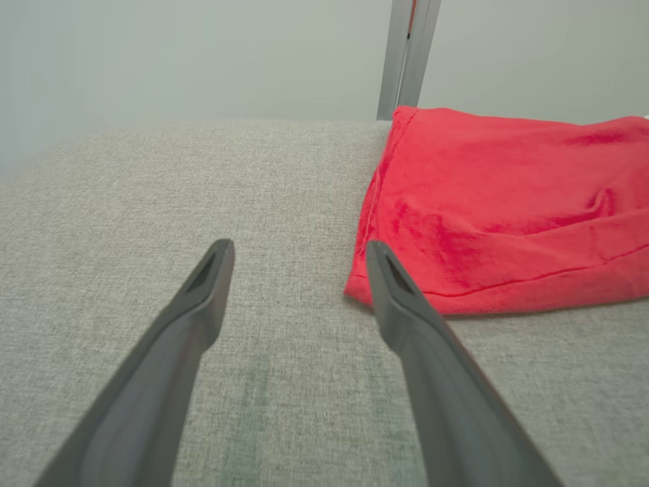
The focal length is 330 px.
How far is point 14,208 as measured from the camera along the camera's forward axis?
21.8 cm

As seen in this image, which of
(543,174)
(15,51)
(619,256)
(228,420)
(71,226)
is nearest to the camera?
(228,420)

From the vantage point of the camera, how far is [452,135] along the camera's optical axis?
26.4 centimetres

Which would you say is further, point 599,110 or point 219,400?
point 599,110

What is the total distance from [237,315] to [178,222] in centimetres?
8.4

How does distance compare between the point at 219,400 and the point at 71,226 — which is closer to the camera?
the point at 219,400

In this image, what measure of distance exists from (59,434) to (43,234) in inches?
5.42

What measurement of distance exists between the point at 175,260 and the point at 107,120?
65.0 cm

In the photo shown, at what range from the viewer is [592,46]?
565mm

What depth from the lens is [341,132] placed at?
314 mm

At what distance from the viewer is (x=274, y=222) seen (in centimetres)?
20.2

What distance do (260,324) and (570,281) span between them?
0.450ft

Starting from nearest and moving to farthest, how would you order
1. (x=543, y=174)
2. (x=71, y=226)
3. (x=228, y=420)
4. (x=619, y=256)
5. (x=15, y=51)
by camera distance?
(x=228, y=420) < (x=619, y=256) < (x=71, y=226) < (x=543, y=174) < (x=15, y=51)

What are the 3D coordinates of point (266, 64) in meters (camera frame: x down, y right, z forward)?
(-0.323, -0.105, 0.579)

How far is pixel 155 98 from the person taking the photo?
2.012ft

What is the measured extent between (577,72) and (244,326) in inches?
28.78

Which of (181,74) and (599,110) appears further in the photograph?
(599,110)

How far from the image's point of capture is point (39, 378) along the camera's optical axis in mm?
128

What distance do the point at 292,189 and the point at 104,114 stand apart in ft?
2.091

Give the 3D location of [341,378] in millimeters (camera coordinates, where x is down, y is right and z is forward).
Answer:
(55, 7, 137)

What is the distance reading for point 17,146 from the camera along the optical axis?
67.8 centimetres

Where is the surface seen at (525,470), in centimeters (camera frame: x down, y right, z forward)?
(3.5, 3.1, 5.4)

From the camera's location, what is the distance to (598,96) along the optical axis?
62.4 centimetres
